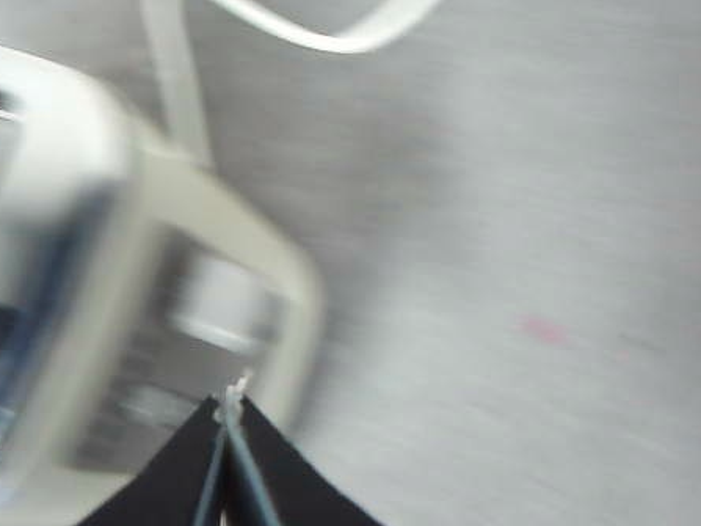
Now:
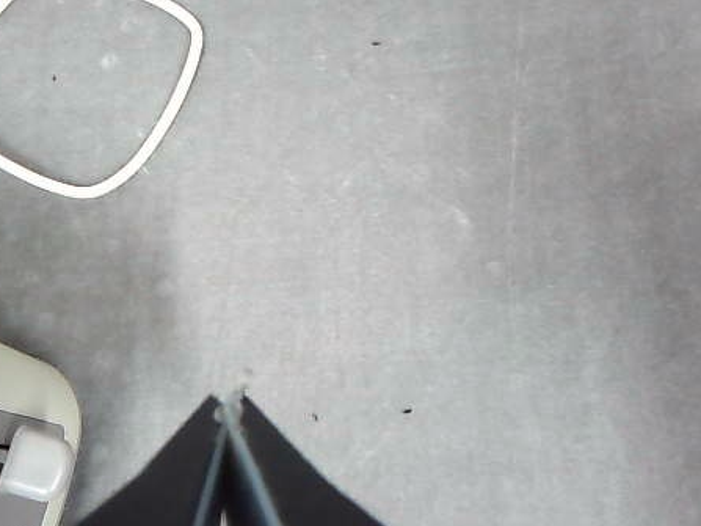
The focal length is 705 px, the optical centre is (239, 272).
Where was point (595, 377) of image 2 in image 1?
out of view
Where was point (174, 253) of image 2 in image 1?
[458, 117]
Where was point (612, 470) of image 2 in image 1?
out of view
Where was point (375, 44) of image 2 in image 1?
out of view
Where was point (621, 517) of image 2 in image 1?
out of view
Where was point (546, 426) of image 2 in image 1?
out of view
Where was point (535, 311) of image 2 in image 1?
out of view
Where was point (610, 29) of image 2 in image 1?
out of view
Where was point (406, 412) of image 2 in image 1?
out of view
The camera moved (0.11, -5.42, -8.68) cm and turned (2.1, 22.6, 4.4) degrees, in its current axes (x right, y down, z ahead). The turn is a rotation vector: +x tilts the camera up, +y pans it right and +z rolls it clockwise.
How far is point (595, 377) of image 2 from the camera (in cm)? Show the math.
Same point in image 1: out of view, so can't triangulate
Depth by eye ≈ 40.4 cm
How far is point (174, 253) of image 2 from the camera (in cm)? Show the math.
Same point in image 1: (458, 117)
Lens distortion: small
Without the rotation = (458, 117) rotated by (-2.1, -22.6, -4.4) degrees = (162, 144)
Shift in y = 144 − 253 = -109 px
Pixels from centre = 144 − 272 = -128 px
Depth = (focal length × move down − pixels from centre × move ahead) / shift = (705 × (-5.42) − (-128) × (-8.68)) / (-109) = (-3821.1 − 1111.04) / (-109) = -4932.14 / (-109) = 45.2 cm
